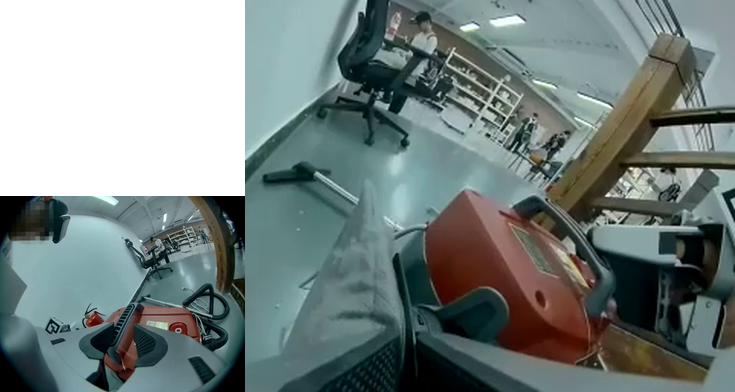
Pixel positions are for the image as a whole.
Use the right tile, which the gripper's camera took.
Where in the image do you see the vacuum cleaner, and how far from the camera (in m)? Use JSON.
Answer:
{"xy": [505, 281], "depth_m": 0.152}

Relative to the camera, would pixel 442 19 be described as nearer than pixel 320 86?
No

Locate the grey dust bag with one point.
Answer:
(350,270)

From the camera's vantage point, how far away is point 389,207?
2.874 feet

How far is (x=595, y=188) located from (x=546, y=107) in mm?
5581

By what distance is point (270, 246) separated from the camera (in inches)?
14.83

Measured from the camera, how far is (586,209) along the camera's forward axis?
108.2cm

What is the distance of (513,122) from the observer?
19.679ft

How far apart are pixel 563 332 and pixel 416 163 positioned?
4.867 ft

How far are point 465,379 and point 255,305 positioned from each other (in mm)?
503

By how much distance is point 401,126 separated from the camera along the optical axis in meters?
2.081

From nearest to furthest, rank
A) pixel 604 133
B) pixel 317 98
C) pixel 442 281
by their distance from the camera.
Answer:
pixel 442 281
pixel 604 133
pixel 317 98

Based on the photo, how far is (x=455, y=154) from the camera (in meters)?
2.372

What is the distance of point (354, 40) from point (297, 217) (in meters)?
1.151

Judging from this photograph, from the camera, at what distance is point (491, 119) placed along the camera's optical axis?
19.145 ft

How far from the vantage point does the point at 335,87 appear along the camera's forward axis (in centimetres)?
167.8

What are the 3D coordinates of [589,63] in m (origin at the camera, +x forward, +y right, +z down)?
(4.553, 2.125, -2.633)

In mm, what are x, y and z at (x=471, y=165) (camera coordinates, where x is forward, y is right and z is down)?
(2447, -183, -321)

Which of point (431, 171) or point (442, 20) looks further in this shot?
point (442, 20)
